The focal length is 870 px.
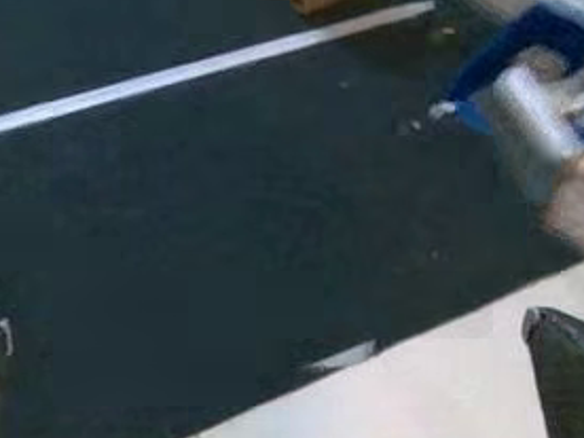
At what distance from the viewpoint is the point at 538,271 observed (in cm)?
103.8

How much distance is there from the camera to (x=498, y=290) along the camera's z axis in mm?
1011

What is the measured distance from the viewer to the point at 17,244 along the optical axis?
3.213 feet

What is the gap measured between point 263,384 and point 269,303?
0.102m

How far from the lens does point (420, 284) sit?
39.59 inches

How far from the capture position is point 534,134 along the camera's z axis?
1.116 meters

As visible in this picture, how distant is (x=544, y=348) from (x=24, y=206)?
3.219 feet

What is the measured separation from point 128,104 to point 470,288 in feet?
1.682

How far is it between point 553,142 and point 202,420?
547mm

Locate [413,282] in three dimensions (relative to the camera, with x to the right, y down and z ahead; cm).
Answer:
(13.7, 7.3, 100.7)

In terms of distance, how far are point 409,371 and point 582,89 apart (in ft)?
1.643

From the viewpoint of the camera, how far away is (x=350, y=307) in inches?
38.29

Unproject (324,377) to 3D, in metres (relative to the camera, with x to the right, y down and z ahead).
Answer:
(0.033, 0.166, 0.907)

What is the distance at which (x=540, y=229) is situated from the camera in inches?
42.78

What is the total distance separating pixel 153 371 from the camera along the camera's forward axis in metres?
0.890

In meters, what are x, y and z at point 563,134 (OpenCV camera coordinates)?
(0.324, -0.102, 1.082)

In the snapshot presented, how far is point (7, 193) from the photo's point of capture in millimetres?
1034
